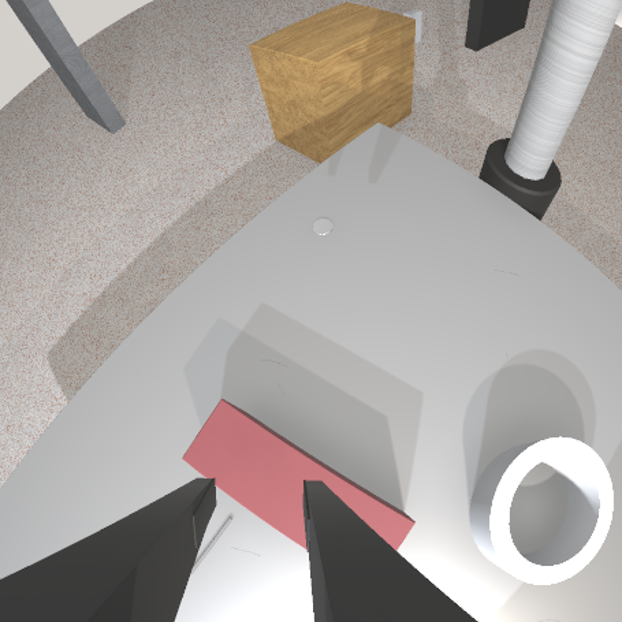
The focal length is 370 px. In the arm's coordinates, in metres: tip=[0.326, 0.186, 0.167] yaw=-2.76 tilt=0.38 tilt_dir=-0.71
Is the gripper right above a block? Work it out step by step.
Block: pixel (279, 476)
Going straight down, the gripper lands at: (302, 484)
Error right in the image: about -0.014 m
Error up in the image: about 0.006 m
Image right, in the arm's axes = (cos(yaw), sin(yaw)) = (cos(-2.76), sin(-2.76)) = (-0.928, -0.372)
Image up, in the arm's axes = (-sin(yaw), cos(yaw)) = (0.372, -0.928)
Move = error right * image right + error up * image up = -0.014 * (-0.928, -0.372) + 0.006 * (0.372, -0.928) = (0.015, 0.000) m
New position = tip + move = (0.326, 0.186) + (0.015, 0.000) = (0.341, 0.186) m
Distance to move = sqrt(0.015^2 + 0.000^2) = 0.015 m
Lined up (within 0.02 m)? 0.015 < 0.02, so yes
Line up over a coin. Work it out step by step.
Coin: pixel (323, 226)
Going straight down, the gripper lands at: (302, 484)
Error right in the image: about 0.013 m
Error up in the image: about 0.229 m
Image right, in the arm's axes = (cos(yaw), sin(yaw)) = (cos(-2.76), sin(-2.76)) = (-0.928, -0.372)
Image up, in the arm's axes = (-sin(yaw), cos(yaw)) = (0.372, -0.928)
Move = error right * image right + error up * image up = 0.013 * (-0.928, -0.372) + 0.229 * (0.372, -0.928) = (0.073, -0.217) m
New position = tip + move = (0.326, 0.186) + (0.073, -0.217) = (0.399, -0.031) m
Distance to move = sqrt(0.073^2 + (-0.217)^2) = 0.229 m
Lined up already (within 0.02 m)? 0.229 >= 0.02, so no
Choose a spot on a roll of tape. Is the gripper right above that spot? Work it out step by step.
Roll of tape: pixel (577, 521)
Going straight down, the gripper lands at: (302, 484)
Error right in the image: about 0.206 m
Error up in the image: about -0.049 m
Image right, in the arm's axes = (cos(yaw), sin(yaw)) = (cos(-2.76), sin(-2.76)) = (-0.928, -0.372)
Image up, in the arm's axes = (-sin(yaw), cos(yaw)) = (0.372, -0.928)
Move = error right * image right + error up * image up = 0.206 * (-0.928, -0.372) + (-0.049) * (0.372, -0.928) = (-0.209, -0.031) m
New position = tip + move = (0.326, 0.186) + (-0.209, -0.031) = (0.117, 0.155) m
Distance to move = sqrt((-0.209)^2 + (-0.031)^2) = 0.211 m
Lined up (within 0.02 m)? 0.211 >= 0.02, so no
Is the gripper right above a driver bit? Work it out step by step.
Driver bit: pixel (211, 544)
Going straight down, the gripper lands at: (302, 484)
Error right in the image: about -0.081 m
Error up in the image: about -0.054 m
Image right, in the arm's axes = (cos(yaw), sin(yaw)) = (cos(-2.76), sin(-2.76)) = (-0.928, -0.372)
Image up, in the arm's axes = (-sin(yaw), cos(yaw)) = (0.372, -0.928)
Move = error right * image right + error up * image up = -0.081 * (-0.928, -0.372) + (-0.054) * (0.372, -0.928) = (0.055, 0.080) m
New position = tip + move = (0.326, 0.186) + (0.055, 0.080) = (0.381, 0.266) m
Distance to move = sqrt(0.055^2 + 0.080^2) = 0.097 m
Lined up (within 0.02 m)? 0.097 >= 0.02, so no
